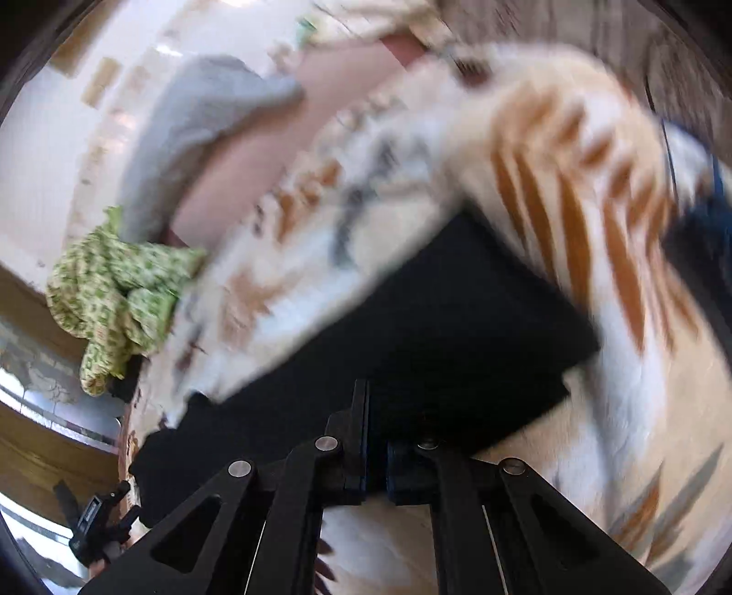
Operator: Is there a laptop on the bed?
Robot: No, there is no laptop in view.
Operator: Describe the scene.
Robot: A wide-angle, tilted view shows a bed with a cream cover printed with brown and grey leaves. A black piece of fabric lies across it in front of the dark gripper jaws, with a green patterned cloth and grey and pinkish-brown soft items farther back. Another black gripper is partly visible at the lower left.
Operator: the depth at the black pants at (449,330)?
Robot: Around 12.9 centimeters.
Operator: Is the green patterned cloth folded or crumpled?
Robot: Crumpled
